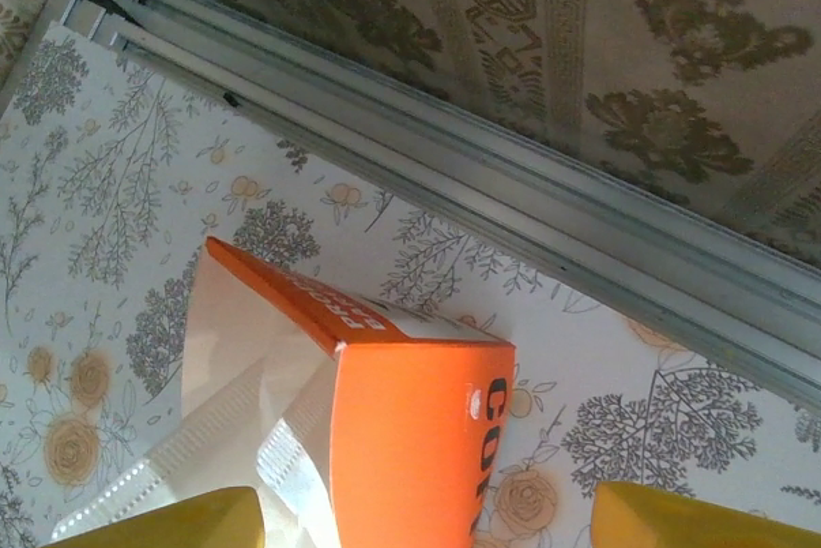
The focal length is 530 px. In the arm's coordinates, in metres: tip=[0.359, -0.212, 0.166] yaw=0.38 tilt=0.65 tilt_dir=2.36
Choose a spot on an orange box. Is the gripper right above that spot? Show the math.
Orange box: pixel (405, 445)
Going straight down, the gripper lands at: (520, 433)
Error right in the picture ~ -0.021 m
Error up in the picture ~ 0.005 m (measured in the arm's xy plane; from this camera angle, the point appears below the landing spot)
Picture right, in the arm's axes = (cos(yaw), sin(yaw)) = (cos(0.38), sin(0.38)) = (0.929, 0.371)
Picture up, in the arm's axes = (-sin(yaw), cos(yaw)) = (-0.371, 0.929)
Move = error right * picture right + error up * picture up = -0.021 * (0.929, 0.371) + 0.005 * (-0.371, 0.929) = (-0.021, -0.003) m
New position = tip + move = (0.359, -0.212) + (-0.021, -0.003) = (0.338, -0.215) m
Distance to move = sqrt((-0.021)**2 + (-0.003)**2) = 0.021 m
Lined up (within 0.02 m)? 0.021 >= 0.02, so no
